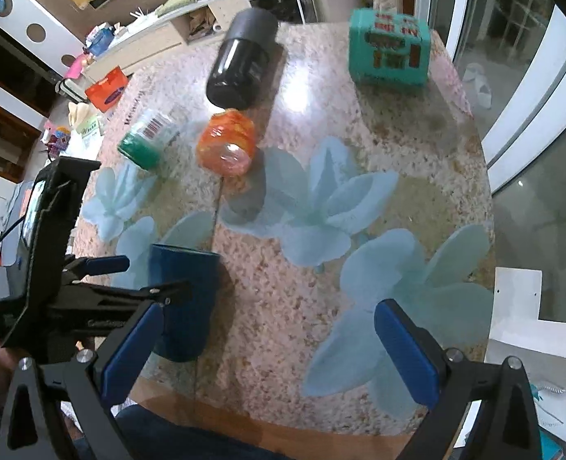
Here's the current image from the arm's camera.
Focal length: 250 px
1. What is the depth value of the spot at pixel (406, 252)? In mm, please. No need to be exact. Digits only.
232
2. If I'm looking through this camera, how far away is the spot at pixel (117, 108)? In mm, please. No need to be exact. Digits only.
418
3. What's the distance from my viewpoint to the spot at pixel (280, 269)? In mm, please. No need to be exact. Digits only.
259
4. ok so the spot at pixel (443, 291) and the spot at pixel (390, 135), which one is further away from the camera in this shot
spot at pixel (390, 135)
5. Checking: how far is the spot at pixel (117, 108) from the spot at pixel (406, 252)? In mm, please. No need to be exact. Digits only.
596
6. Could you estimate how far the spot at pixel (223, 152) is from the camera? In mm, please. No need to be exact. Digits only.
249
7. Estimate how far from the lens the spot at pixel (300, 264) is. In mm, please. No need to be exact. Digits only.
255
